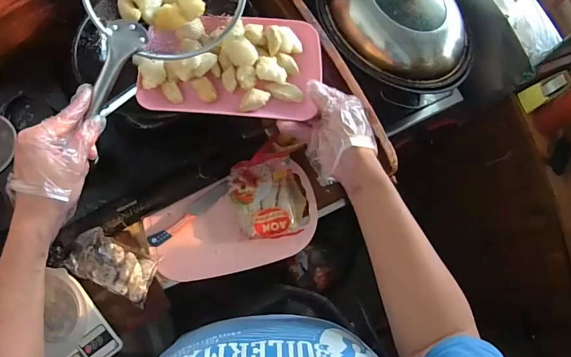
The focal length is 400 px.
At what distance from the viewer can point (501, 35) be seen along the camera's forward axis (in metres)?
0.751

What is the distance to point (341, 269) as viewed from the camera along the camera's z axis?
3.307 ft

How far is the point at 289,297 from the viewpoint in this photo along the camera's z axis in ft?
2.053

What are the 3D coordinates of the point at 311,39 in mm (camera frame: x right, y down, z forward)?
(42, -186, 515)

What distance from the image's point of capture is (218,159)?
2.387 ft

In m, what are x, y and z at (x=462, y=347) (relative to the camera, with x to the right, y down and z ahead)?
(0.190, 0.162, 0.351)

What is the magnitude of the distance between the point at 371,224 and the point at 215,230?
38.6 centimetres

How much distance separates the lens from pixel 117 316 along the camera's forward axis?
2.219ft

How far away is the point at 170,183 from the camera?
731 mm

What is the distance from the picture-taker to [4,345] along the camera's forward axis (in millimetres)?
286

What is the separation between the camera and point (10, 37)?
1.915ft

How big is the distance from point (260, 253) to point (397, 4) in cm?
54.2

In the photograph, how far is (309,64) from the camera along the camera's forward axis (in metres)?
0.509

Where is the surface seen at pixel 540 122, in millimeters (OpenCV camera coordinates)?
(690, -160, 888)
